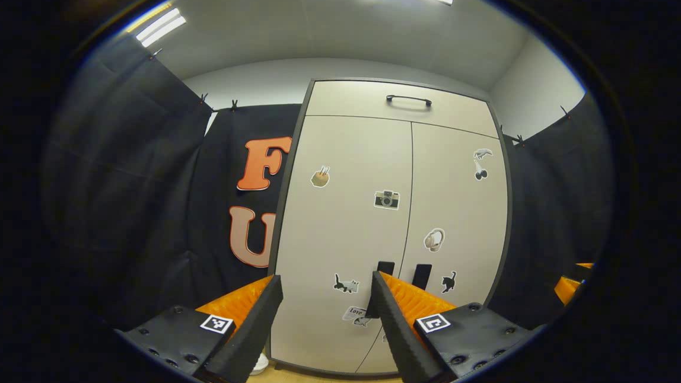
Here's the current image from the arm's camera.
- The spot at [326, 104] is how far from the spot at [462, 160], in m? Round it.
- 0.37 m
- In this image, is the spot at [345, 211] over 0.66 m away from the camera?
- No
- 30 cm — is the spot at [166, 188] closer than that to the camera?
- No
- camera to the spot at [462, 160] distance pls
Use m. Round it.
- 0.36 m
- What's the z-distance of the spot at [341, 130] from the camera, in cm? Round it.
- 42 cm
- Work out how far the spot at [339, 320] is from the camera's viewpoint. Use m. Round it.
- 0.32 m
